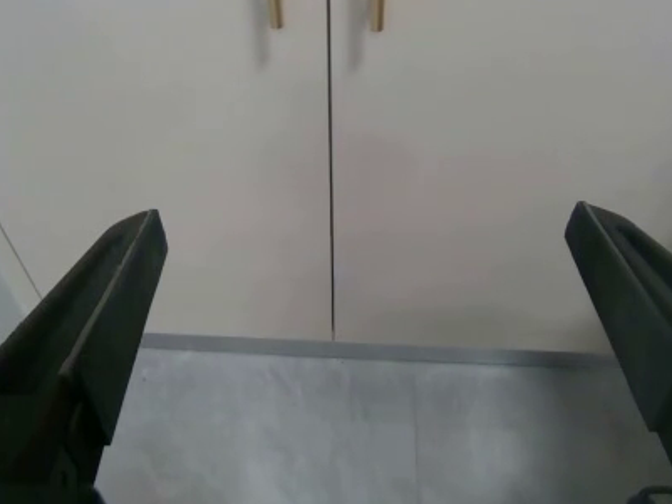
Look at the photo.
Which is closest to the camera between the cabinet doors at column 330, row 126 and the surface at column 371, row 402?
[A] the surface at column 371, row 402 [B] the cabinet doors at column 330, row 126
[B] the cabinet doors at column 330, row 126
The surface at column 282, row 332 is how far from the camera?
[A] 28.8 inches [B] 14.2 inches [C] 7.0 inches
[A] 28.8 inches
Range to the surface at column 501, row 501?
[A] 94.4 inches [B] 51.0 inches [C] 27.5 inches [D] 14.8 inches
[C] 27.5 inches
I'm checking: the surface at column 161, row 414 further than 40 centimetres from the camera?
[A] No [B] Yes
[B] Yes
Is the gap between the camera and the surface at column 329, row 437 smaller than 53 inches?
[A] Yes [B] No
[A] Yes
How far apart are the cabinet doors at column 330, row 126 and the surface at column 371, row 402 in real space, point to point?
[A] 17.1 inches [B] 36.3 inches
[A] 17.1 inches
